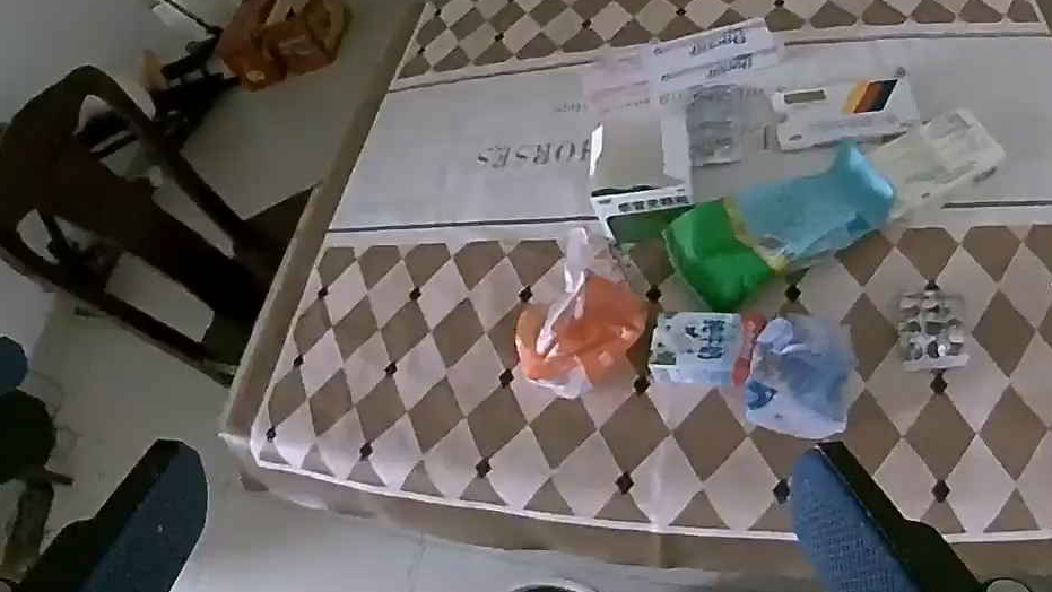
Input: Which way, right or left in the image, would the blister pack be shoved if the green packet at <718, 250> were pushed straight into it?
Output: Right
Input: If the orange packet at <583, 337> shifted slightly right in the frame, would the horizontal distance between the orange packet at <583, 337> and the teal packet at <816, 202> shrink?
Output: Yes
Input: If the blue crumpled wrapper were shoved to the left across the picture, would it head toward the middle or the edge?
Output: The middle
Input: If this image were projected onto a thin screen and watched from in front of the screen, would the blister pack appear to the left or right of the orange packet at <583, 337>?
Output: Right
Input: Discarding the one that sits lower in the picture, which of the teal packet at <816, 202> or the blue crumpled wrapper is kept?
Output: The teal packet
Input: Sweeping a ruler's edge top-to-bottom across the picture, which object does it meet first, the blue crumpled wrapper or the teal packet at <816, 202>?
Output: The teal packet
